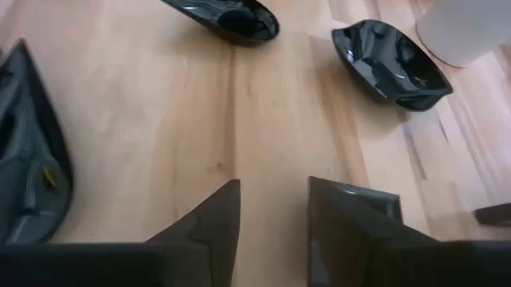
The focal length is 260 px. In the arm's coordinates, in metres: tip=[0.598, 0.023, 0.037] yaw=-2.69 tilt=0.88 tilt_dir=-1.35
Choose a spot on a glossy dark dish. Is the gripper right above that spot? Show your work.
Glossy dark dish: at (403, 79)
Spot straight below the gripper: (252, 211)
Offset right in the image ≈ 0.121 m
Offset up in the image ≈ 0.111 m
Image right, in the arm's axes = (cos(yaw), sin(yaw)) = (cos(-2.69), sin(-2.69)) = (-0.900, -0.436)
Image up, in the arm's axes = (-sin(yaw), cos(yaw)) = (0.436, -0.900)
Move = offset right × image right + offset up × image up = 0.121 × (-0.900, -0.436) + 0.111 × (0.436, -0.900) = (-0.061, -0.153) m
Target = tip + move = (0.598, 0.023) + (-0.061, -0.153) = (0.537, -0.130) m
Length of the move = √((-0.061)² + (-0.153)²) = 0.165 m
Lined up (within 0.02 m)? 0.165 ≥ 0.02, so no
